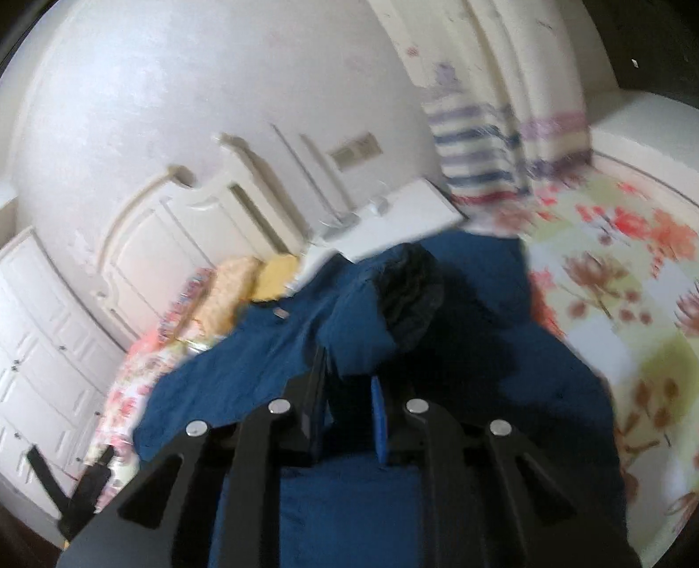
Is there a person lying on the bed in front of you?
No, nobody is lying on the bed.
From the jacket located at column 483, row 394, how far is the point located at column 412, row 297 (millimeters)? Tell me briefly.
roughly 74mm
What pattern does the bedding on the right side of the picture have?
A floral print
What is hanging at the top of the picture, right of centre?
It is a pale curtain.
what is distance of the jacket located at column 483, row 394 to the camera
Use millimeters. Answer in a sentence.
I'd say 131mm.
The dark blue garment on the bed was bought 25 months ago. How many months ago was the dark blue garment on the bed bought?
It was bought 25 months ago.
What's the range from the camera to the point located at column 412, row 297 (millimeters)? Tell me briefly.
Approximately 119mm.
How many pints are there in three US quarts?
6 pints
